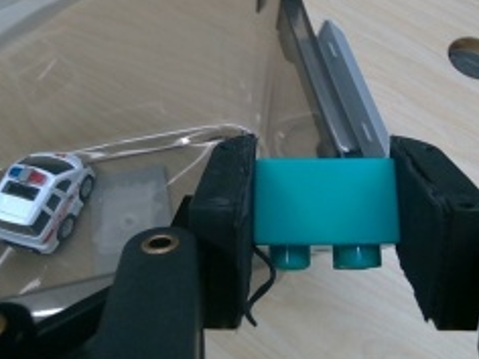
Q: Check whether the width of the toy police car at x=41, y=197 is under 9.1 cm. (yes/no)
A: yes
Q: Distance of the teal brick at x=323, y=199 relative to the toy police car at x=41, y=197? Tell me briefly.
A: roughly 22.0 cm
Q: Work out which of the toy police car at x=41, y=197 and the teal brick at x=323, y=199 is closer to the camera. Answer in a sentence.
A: The teal brick is nearer the lens.
